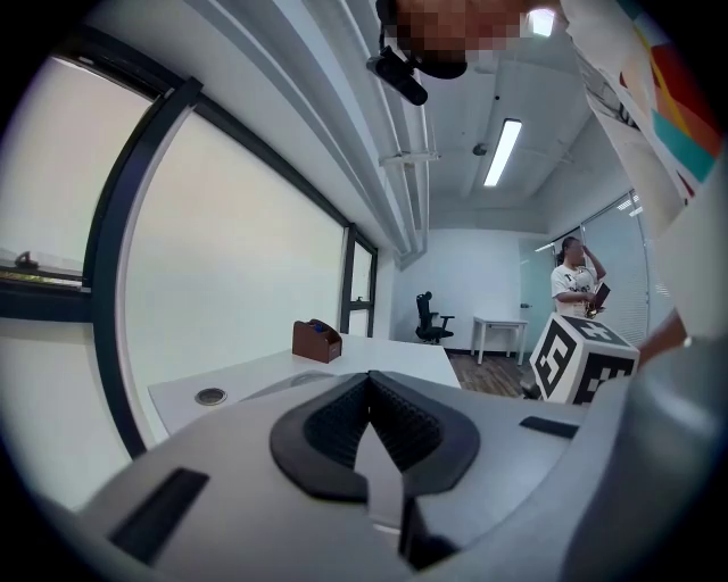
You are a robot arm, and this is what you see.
<question>Which is the more distant of point (425, 243) and point (297, 168)?</question>
<answer>The more distant is point (425, 243).</answer>
<question>Find the depth of point (407, 218). [m] Round it.</question>
<answer>The depth is 2.0 m.</answer>
<question>Tell me the distance from the viewpoint to point (294, 198). [m] Round it.</question>
<answer>The camera is 1.0 m from point (294, 198).</answer>
